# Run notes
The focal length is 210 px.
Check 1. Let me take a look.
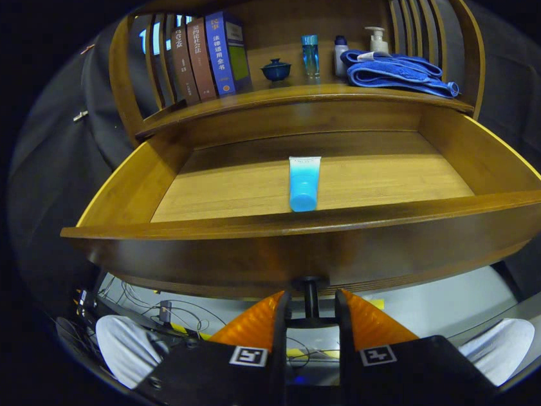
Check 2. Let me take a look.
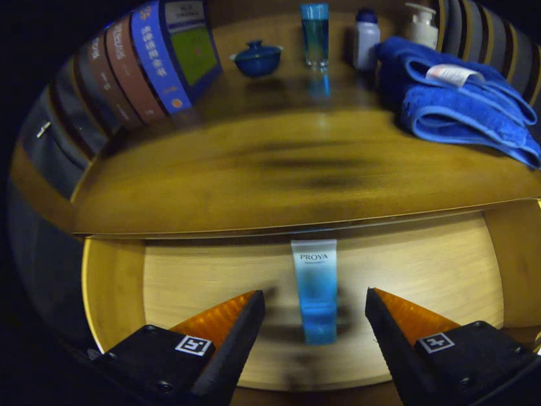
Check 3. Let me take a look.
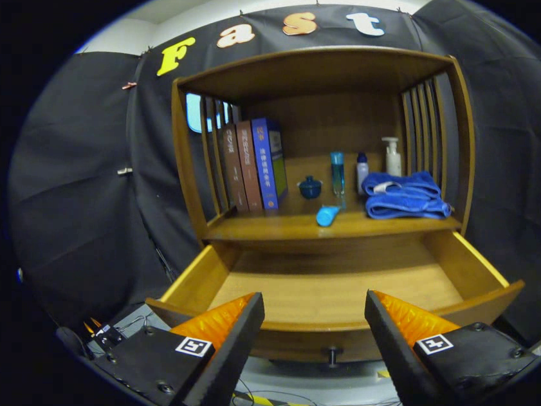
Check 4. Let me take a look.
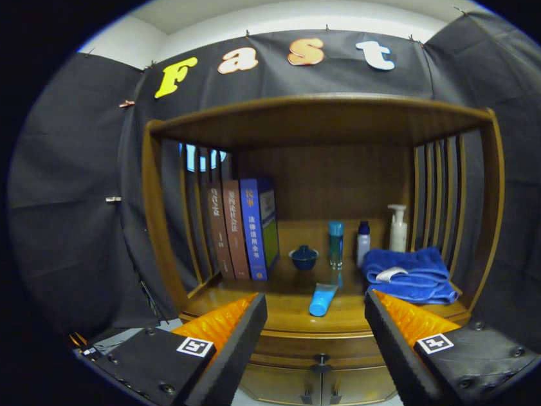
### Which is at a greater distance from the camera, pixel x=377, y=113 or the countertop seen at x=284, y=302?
the countertop seen at x=284, y=302

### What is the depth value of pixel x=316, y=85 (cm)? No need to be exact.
It's about 84 centimeters away.

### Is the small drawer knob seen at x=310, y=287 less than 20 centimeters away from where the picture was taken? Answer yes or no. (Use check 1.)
Yes.

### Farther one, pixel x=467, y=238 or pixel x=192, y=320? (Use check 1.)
That would be pixel x=192, y=320.

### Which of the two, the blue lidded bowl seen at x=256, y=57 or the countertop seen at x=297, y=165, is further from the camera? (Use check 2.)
That's the blue lidded bowl.

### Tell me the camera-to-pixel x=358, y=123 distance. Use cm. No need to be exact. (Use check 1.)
Approximately 34 centimeters.

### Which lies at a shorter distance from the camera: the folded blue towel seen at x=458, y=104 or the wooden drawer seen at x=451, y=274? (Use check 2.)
It's the folded blue towel.

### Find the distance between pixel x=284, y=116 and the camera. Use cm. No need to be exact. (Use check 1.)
It's roughly 35 centimeters from the lens.

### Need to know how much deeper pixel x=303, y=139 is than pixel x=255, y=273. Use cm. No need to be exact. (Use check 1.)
Around 23 centimeters deeper.

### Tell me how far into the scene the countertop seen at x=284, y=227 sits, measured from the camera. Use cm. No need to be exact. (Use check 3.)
42 centimeters, roughly.

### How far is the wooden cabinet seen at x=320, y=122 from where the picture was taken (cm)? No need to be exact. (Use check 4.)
The depth is 31 centimeters.

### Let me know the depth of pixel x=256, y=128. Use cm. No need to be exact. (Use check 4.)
Its depth is about 35 centimeters.

